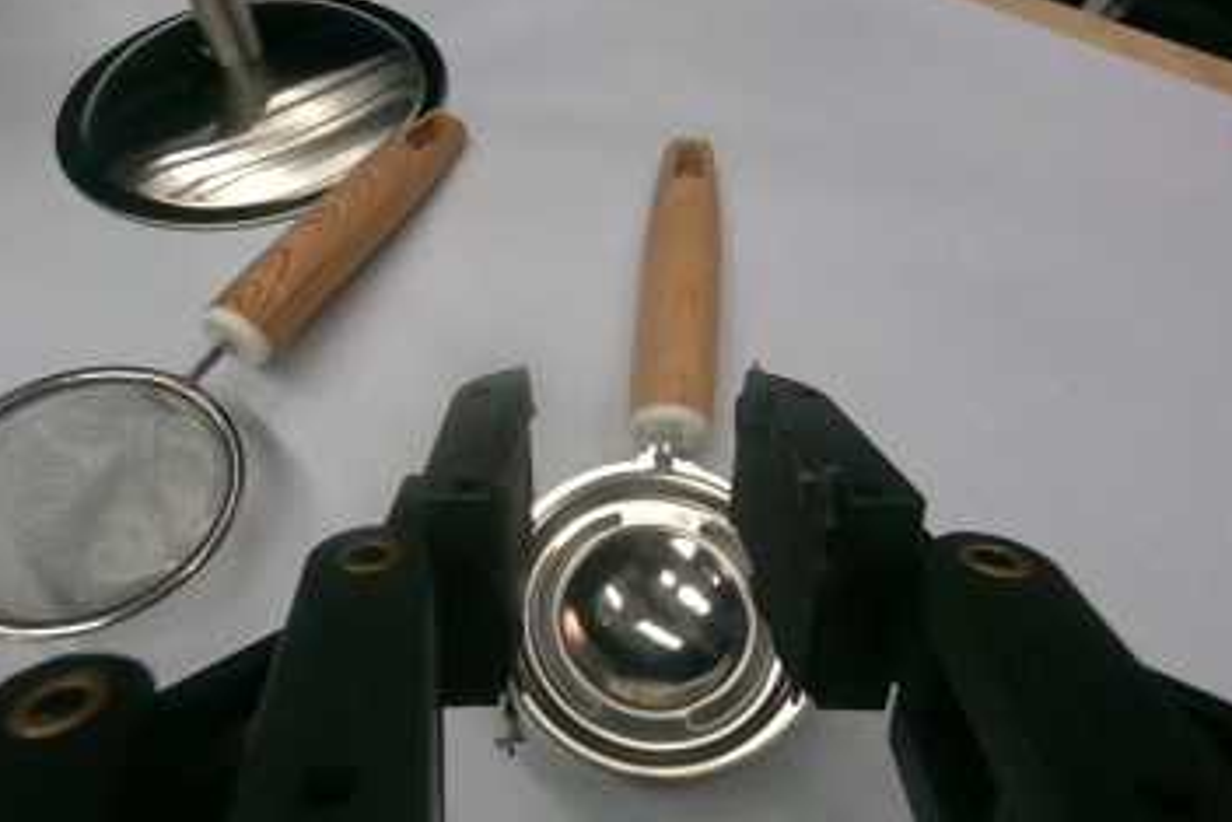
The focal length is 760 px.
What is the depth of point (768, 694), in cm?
16.0
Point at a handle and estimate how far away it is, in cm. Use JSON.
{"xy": [285, 288], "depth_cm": 20.9}
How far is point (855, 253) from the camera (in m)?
0.246
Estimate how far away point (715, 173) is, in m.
0.255
